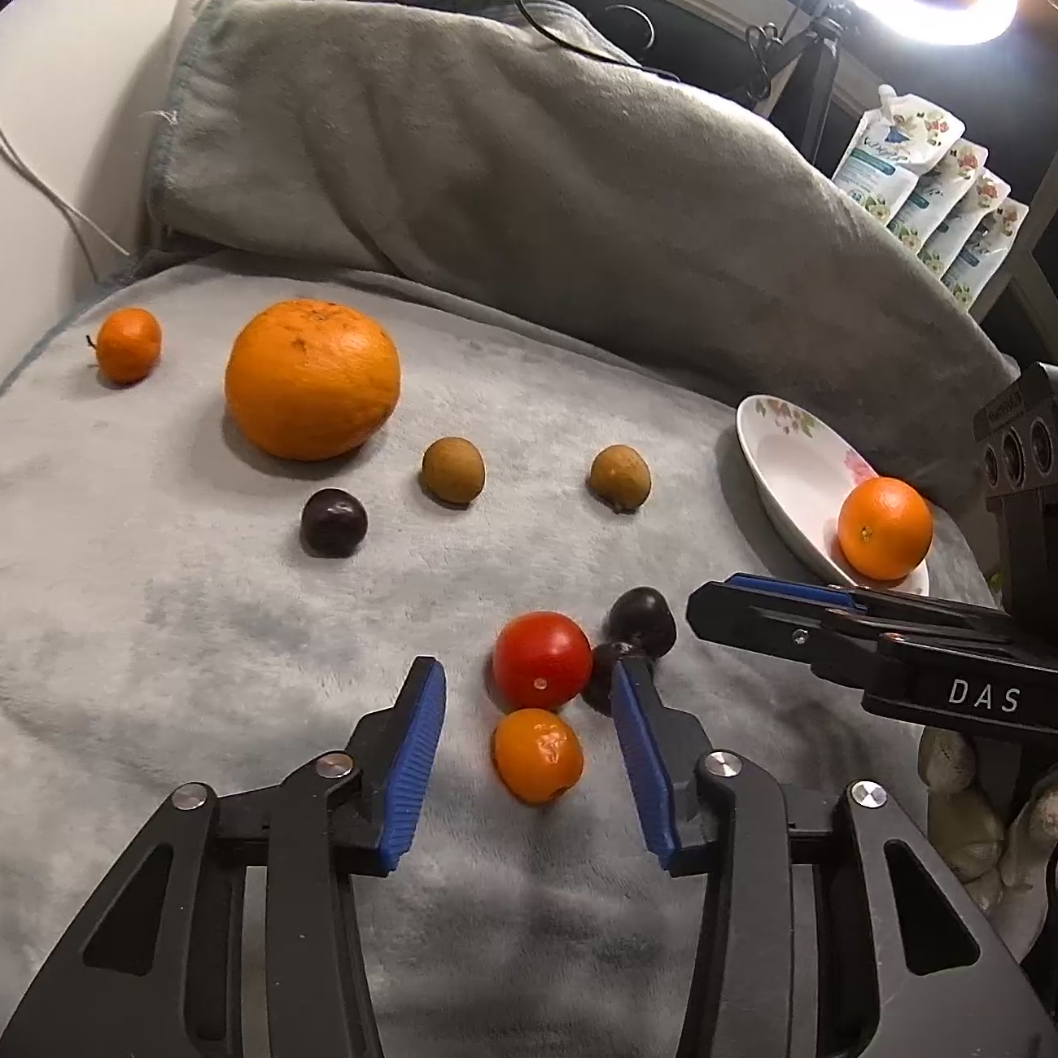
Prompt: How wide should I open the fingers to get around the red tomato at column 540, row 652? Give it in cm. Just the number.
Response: 3.0

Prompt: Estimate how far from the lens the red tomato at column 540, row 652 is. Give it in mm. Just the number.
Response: 142

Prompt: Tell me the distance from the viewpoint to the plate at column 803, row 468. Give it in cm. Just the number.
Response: 31.7

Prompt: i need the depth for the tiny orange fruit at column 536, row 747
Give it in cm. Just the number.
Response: 12.8

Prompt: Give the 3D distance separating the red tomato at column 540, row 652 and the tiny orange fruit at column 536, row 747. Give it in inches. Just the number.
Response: 1.1

